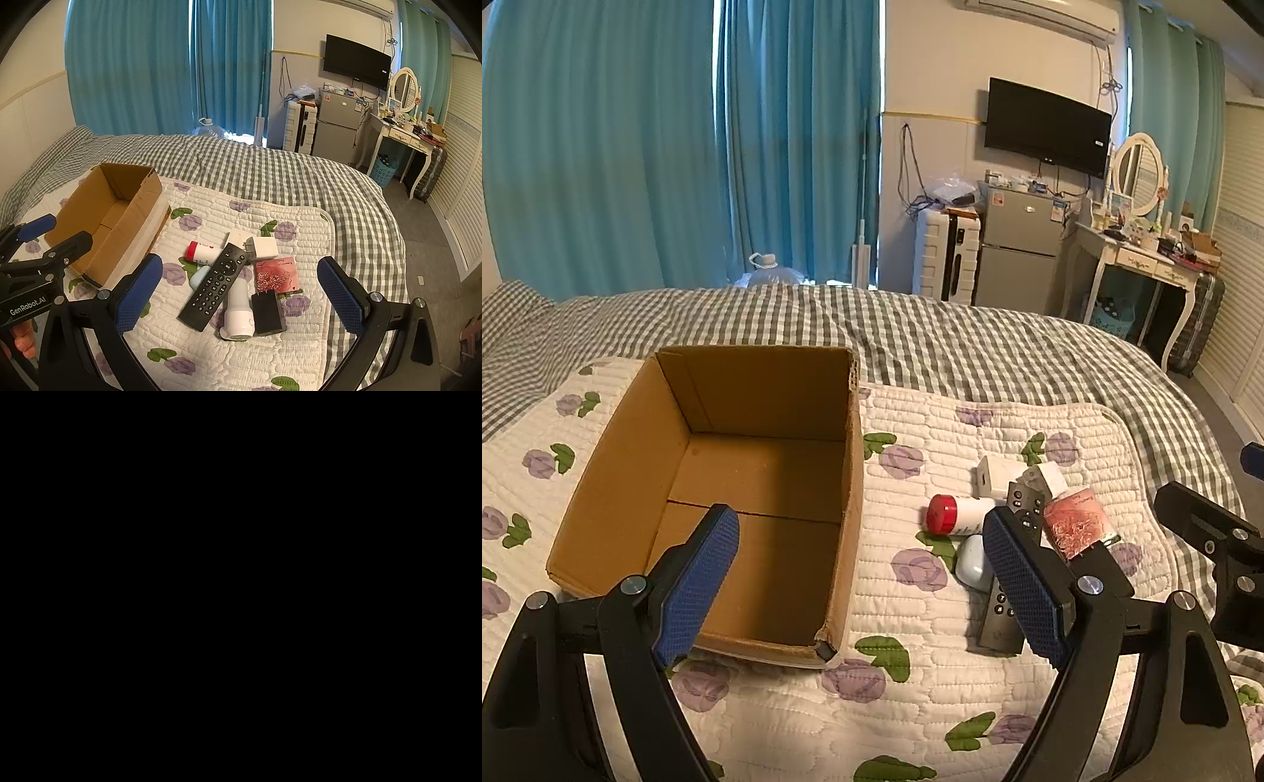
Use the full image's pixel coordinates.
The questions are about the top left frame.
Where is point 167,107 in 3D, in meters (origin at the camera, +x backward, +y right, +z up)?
(-1.592, -0.736, 0.950)

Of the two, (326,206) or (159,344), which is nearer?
(159,344)

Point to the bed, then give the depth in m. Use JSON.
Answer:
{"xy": [241, 169], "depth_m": 0.477}

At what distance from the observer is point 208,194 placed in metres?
0.41

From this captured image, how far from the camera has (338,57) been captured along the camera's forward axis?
121.2 centimetres

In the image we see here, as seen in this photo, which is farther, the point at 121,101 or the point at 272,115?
the point at 272,115

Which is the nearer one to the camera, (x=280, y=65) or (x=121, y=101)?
(x=121, y=101)

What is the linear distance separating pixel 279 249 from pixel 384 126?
164.1 centimetres

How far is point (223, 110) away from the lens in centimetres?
210.3

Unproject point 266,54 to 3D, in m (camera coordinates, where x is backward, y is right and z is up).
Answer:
(-1.528, 0.280, 1.589)

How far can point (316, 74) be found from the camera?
147.1 centimetres

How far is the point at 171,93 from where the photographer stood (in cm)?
157.5

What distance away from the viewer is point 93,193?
1.040ft

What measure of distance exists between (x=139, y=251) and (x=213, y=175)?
251 mm

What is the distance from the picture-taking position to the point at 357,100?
1.23 meters

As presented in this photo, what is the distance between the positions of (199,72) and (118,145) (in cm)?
181.9

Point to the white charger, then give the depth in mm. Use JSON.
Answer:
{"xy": [265, 246], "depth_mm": 314}

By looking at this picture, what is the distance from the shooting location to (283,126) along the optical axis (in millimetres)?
1970

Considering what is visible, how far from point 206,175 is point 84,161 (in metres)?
0.57
